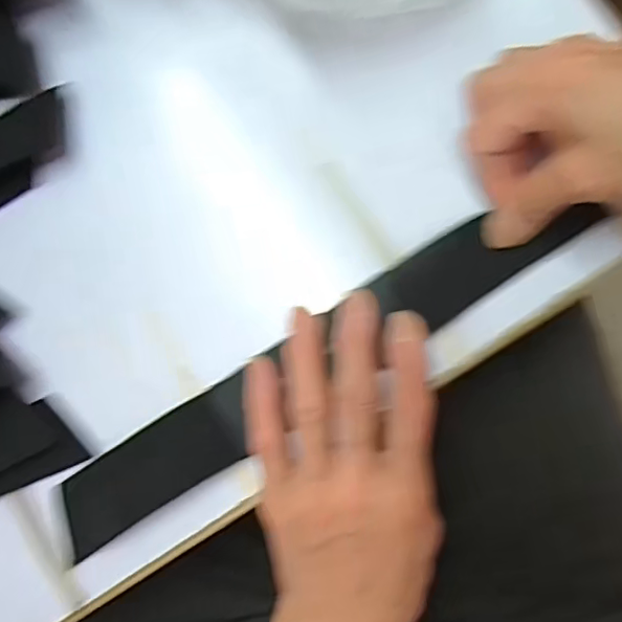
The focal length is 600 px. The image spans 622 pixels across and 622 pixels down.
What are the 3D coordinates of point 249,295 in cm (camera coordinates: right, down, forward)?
(-3.2, -0.8, 31.6)

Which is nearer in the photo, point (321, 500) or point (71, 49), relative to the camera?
point (321, 500)

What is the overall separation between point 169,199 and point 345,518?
183mm

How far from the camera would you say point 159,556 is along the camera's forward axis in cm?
29.3

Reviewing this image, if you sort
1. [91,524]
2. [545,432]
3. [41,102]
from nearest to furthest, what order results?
1. [91,524]
2. [41,102]
3. [545,432]

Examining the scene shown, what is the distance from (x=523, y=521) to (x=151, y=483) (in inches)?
8.85

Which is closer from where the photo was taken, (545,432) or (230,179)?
(230,179)

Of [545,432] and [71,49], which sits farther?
[545,432]

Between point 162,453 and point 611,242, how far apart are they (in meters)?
0.242

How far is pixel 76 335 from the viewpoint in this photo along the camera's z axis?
1.029 feet

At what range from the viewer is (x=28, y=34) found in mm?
338

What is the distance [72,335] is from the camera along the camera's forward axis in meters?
0.314

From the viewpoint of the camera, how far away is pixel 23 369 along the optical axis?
0.315m

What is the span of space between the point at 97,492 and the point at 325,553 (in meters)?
0.121

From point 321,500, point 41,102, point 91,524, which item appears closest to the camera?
point 321,500

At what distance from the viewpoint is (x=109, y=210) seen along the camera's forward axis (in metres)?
0.319

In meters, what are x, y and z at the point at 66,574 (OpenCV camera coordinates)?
(-0.121, 0.130, 0.301)

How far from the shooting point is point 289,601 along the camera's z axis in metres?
0.281

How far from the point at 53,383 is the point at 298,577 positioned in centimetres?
15.6

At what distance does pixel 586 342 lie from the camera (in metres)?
0.370

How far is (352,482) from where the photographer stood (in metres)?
0.265

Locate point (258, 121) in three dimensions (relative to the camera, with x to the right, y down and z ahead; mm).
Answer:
(-28, -101, 324)
